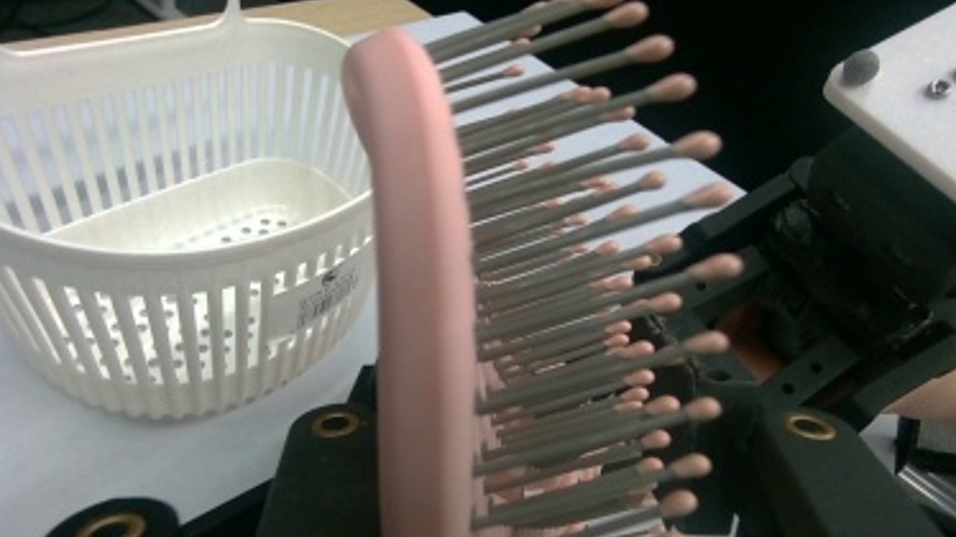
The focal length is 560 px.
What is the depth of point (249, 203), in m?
0.286
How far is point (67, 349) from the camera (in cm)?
17.8
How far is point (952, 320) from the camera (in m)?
0.146
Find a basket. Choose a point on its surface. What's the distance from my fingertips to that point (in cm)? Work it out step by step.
Where the fingertips would meet: pixel (535, 336), depth ≈ 11.4 cm
Basket: pixel (159, 203), depth ≈ 24.8 cm
Ahead = object depth - fingertip depth = 24.8 - 11.4 = 13.4 cm
Right of the fingertips ≈ -15.7 cm
Down from the fingertips ≈ -5.1 cm
Distance = √(ahead² + right² + down²) = √(13.4² + (-15.7)² + (-5.1)²) = 21.3 cm
